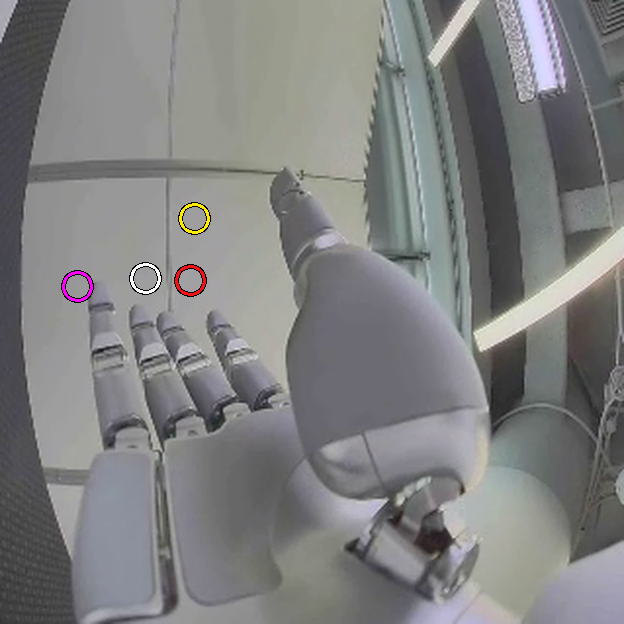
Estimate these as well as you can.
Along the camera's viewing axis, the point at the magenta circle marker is 58 cm out.
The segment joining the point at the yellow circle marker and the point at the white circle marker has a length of 21 cm.
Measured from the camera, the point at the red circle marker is 75 cm away.
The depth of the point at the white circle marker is 69 cm.
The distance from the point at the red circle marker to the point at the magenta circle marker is 35 cm.
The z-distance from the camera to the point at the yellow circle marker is 74 cm.
